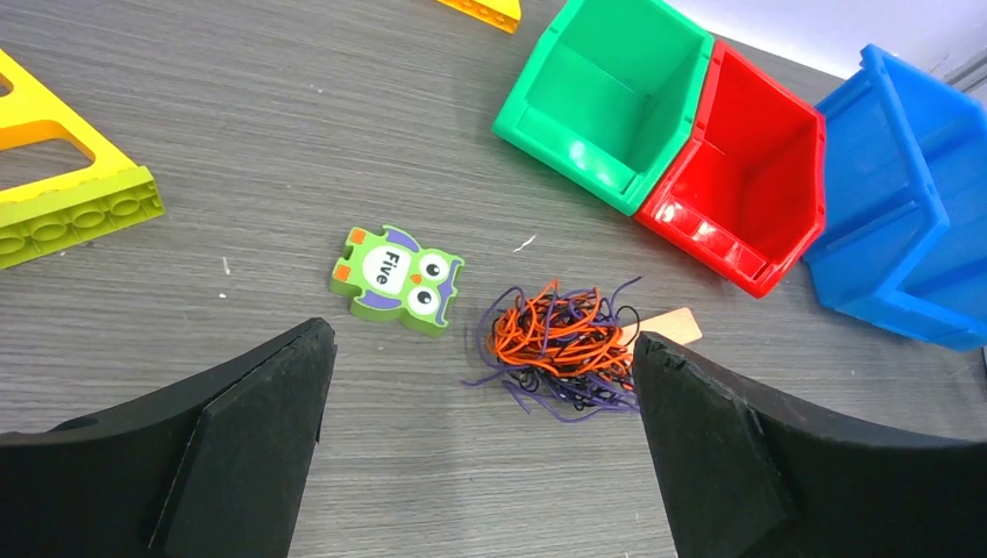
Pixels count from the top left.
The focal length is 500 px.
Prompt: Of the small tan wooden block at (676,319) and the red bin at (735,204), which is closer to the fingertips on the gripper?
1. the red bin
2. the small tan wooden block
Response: 2

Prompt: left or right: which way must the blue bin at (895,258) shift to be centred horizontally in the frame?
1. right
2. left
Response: 2

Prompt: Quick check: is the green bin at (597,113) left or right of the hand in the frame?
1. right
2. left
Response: 1

